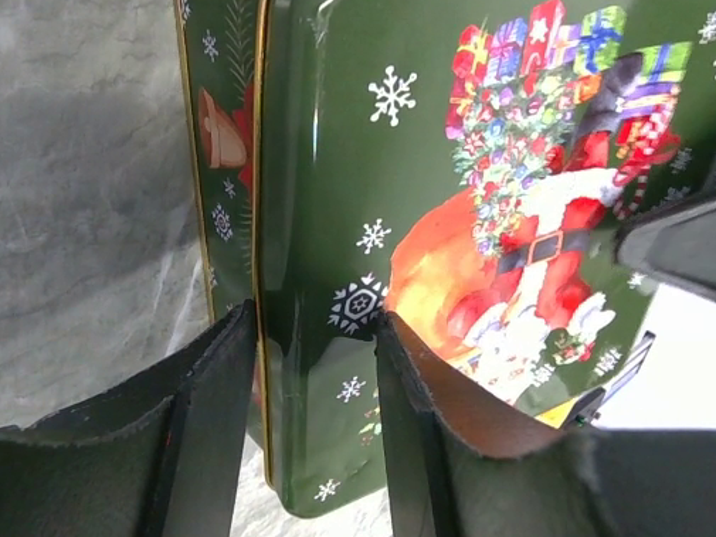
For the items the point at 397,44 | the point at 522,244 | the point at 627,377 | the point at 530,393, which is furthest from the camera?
the point at 627,377

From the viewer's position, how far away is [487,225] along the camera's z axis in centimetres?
15.3

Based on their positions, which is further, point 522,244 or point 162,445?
point 522,244

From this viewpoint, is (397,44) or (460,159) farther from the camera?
(460,159)

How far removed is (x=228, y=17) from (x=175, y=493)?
9.0cm

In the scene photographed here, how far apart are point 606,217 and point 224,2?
13.7 cm

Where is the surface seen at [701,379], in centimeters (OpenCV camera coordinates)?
(50.1, 16.1, 82.5)

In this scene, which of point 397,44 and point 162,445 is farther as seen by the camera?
point 397,44

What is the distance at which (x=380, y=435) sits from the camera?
17.8 centimetres

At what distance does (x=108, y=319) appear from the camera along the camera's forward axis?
0.530ft

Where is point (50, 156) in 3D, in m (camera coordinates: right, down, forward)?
(-0.074, -0.027, 0.129)

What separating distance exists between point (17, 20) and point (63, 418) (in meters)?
0.088

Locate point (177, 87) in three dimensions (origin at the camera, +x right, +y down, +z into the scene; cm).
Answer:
(-4.8, -4.8, 14.4)

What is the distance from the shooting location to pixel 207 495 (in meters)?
0.095

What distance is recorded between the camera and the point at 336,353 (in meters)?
0.146

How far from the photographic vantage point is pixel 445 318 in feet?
0.538

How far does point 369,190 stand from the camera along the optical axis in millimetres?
122

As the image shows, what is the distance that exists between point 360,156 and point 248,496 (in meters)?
0.201

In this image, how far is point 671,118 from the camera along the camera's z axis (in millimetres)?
179

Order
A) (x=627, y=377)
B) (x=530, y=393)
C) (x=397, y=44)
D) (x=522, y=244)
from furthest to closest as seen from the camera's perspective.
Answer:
(x=627, y=377)
(x=530, y=393)
(x=522, y=244)
(x=397, y=44)

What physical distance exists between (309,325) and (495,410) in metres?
0.061

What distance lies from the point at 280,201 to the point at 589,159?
0.097 metres

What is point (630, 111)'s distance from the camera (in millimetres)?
164
